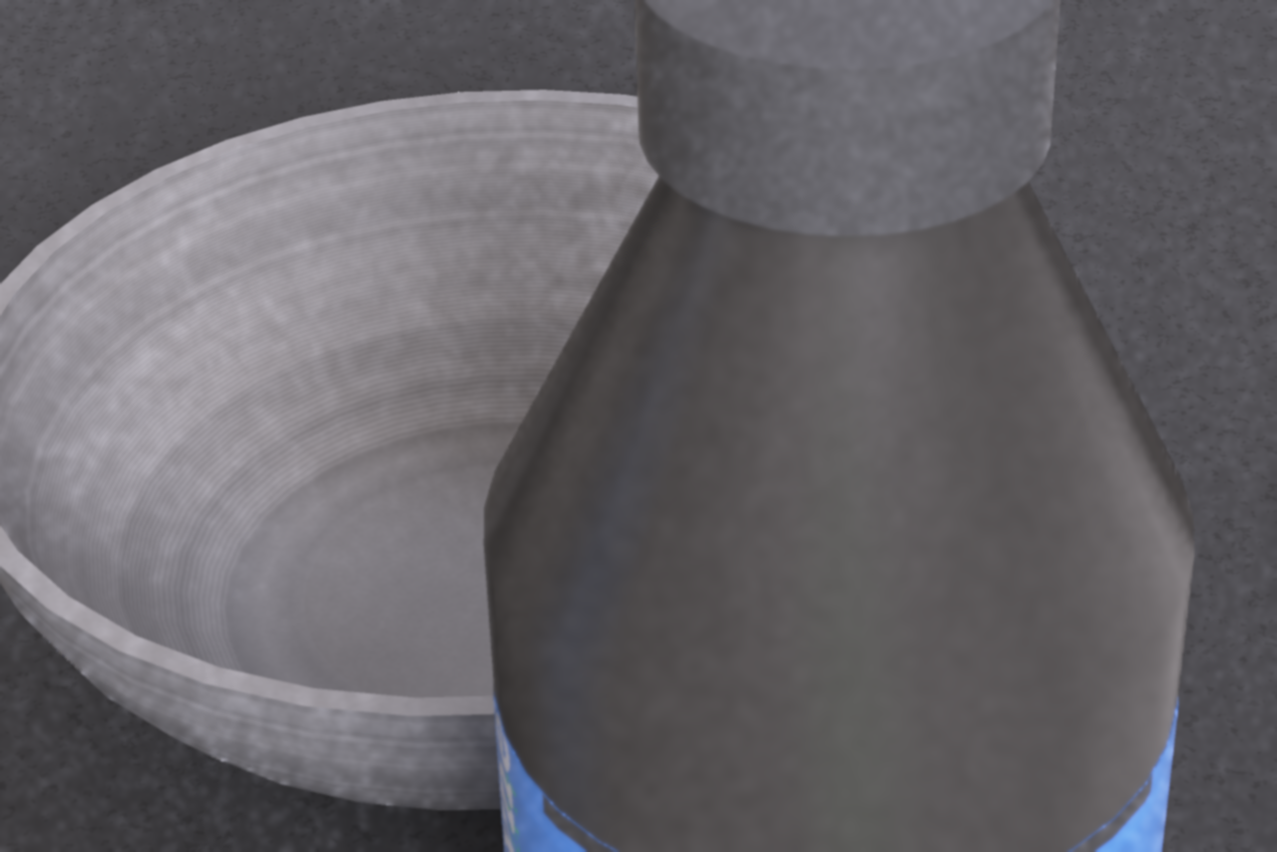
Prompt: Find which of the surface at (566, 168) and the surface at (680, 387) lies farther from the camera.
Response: the surface at (566, 168)

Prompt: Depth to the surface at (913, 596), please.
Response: 20.5 cm

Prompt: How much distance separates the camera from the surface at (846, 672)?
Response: 20.5 cm

